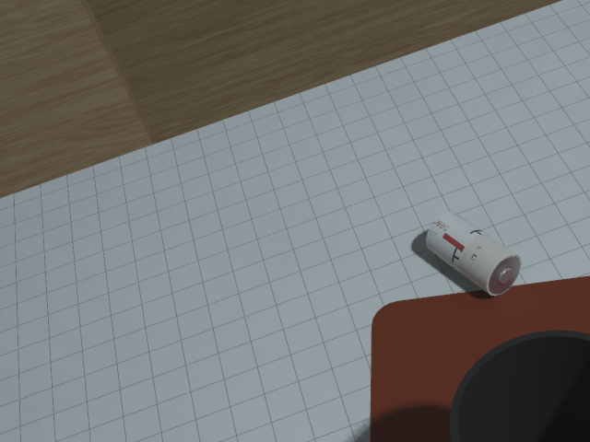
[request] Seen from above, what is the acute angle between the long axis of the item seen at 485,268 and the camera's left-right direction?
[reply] 54 deg
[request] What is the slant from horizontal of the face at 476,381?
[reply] 89 deg
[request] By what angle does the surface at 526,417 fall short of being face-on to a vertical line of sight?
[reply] 90 deg
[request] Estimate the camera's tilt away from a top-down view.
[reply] 47 deg
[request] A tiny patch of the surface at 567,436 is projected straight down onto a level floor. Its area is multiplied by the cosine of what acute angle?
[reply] 90 deg
